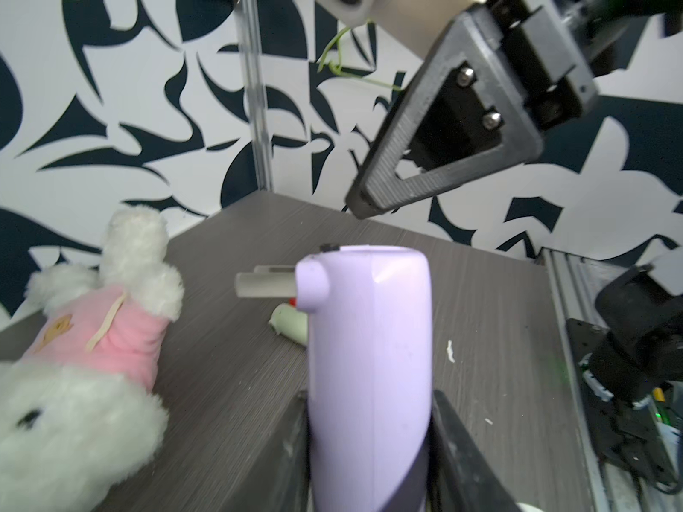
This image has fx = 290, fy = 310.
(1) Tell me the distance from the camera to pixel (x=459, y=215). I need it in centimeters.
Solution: Approx. 65.3 centimeters.
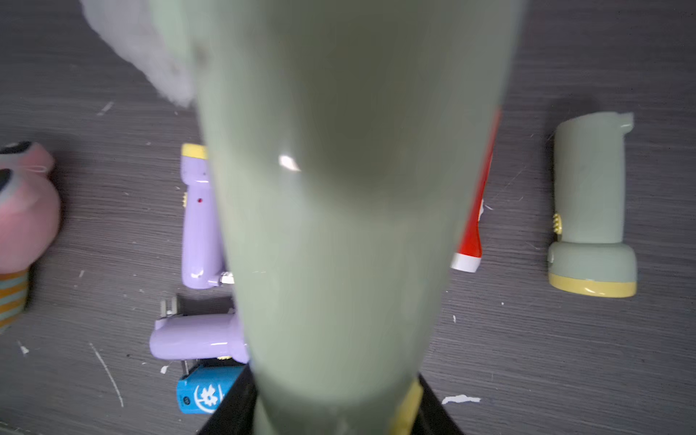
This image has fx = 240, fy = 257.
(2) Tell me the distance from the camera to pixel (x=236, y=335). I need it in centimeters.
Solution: Approx. 21.6 centimeters.
